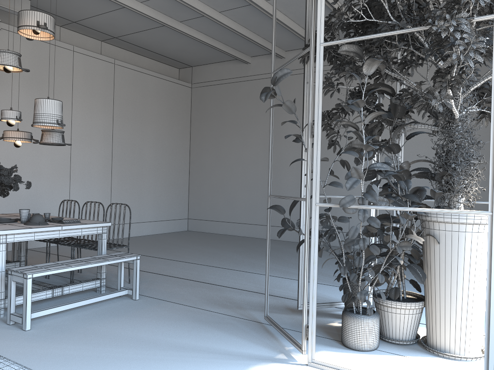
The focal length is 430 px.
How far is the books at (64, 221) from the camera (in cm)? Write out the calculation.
Edges: (48, 221), (80, 221)
Actual size: about 34.8 cm
Size in the image = 80 - 48 = 32 px
Distance = focal length * actual size / size in the image = 430 * 34.8 / 32 = 467.6 cm
